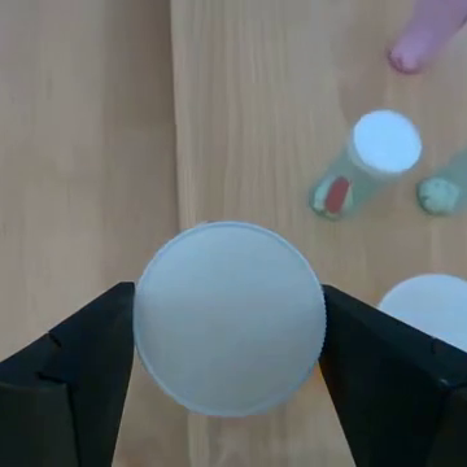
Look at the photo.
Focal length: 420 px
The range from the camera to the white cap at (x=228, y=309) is 10 cm.
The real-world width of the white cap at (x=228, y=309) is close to 4 cm.
